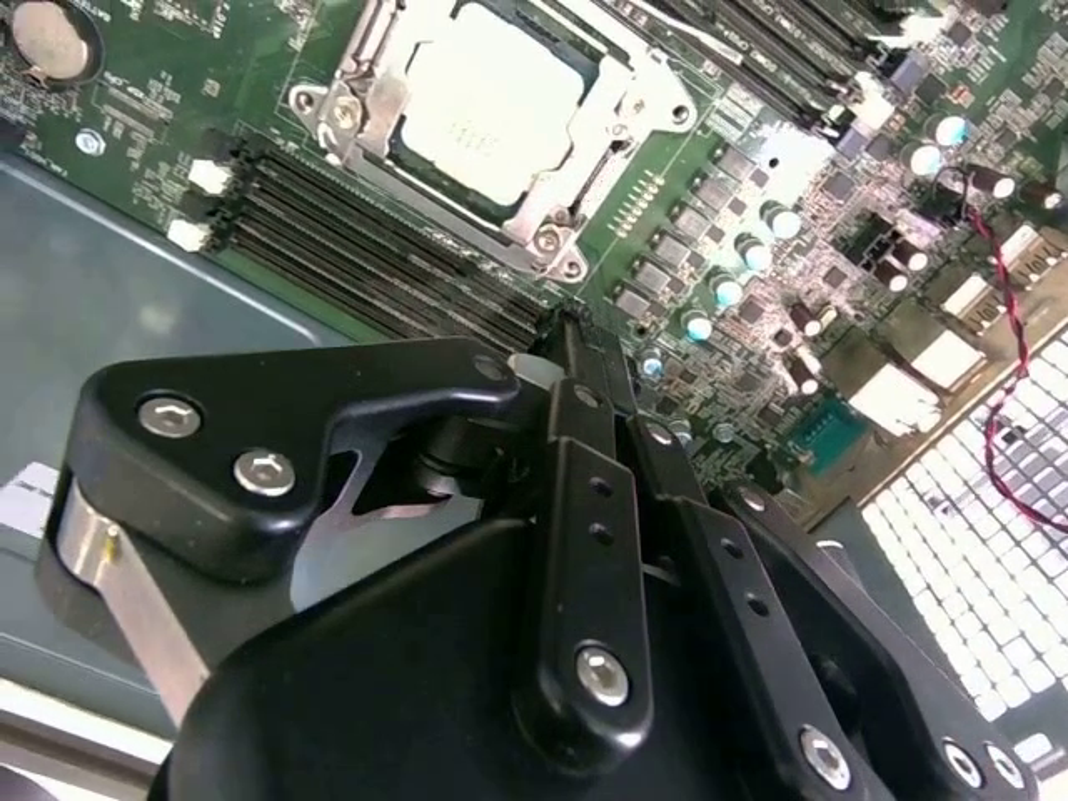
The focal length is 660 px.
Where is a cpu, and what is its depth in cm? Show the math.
Pixel: (486, 100)
Edges: (414, 58), (565, 154)
Size in pixels = √((565 − 414)² + (154 − 58)²) = 179 px
Actual size ≈ 4.9 cm
Distance = focal length × actual size ÷ size in pixels = 660 × 4.9 ÷ 179 = 18.1 cm
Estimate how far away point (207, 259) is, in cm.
21.9
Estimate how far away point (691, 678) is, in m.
0.078
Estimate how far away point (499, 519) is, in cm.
9.2
